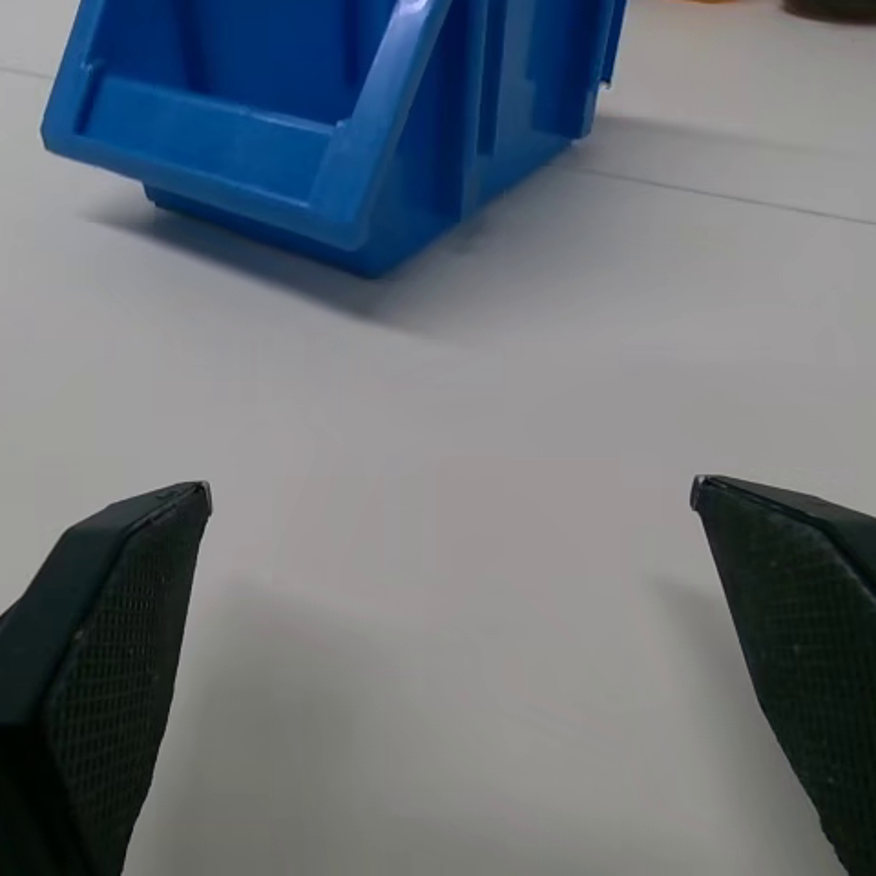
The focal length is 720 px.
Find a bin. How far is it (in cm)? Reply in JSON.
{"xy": [338, 132], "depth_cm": 17.2}
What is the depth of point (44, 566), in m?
0.07
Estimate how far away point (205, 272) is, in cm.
21.2
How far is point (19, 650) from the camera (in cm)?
6.1
